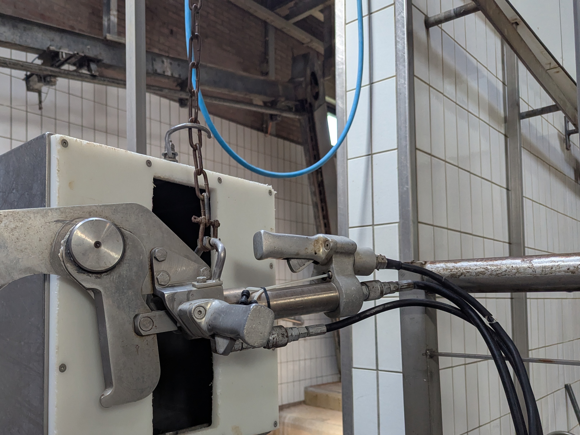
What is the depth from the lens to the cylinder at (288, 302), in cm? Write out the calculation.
Edges: (227, 302), (339, 294)
Real size across the line of sight ~ 18.6 cm
Size in pixels = sqrt((339 - 227)**2 + (302 - 294)**2) = 112 px
Focal length ~ 510 px
Depth = focal length * real size / size in pixels = 510 * 18.6 / 112 = 84.7 cm
